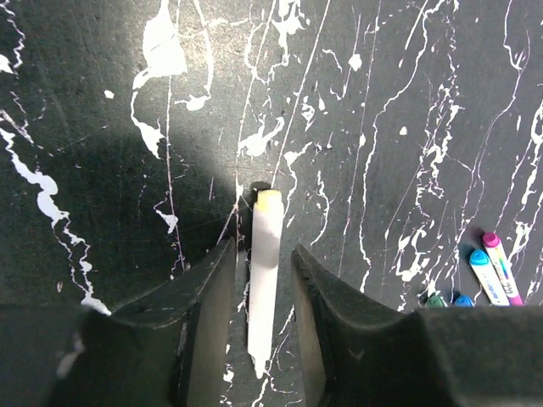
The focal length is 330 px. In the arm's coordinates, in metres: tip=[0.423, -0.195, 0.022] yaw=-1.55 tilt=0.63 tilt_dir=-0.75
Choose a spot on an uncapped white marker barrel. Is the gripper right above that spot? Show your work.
Uncapped white marker barrel: pixel (264, 289)
Spot straight below the gripper: (261, 248)
Error right in the image ≈ 0.002 m
Error up in the image ≈ -0.023 m
Image right, in the arm's axes = (cos(yaw), sin(yaw)) = (cos(-1.55), sin(-1.55)) = (0.021, -1.000)
Image up, in the arm's axes = (-sin(yaw), cos(yaw)) = (1.000, 0.021)
Move = error right * image right + error up * image up = 0.002 * (0.021, -1.000) + (-0.023) * (1.000, 0.021) = (-0.023, -0.002) m
Goal = tip + move = (0.423, -0.195) + (-0.023, -0.002) = (0.400, -0.197) m
Length of the move = sqrt((-0.023)^2 + (-0.002)^2) = 0.023 m
Lined up (within 0.02 m)? 0.023 >= 0.02, so no
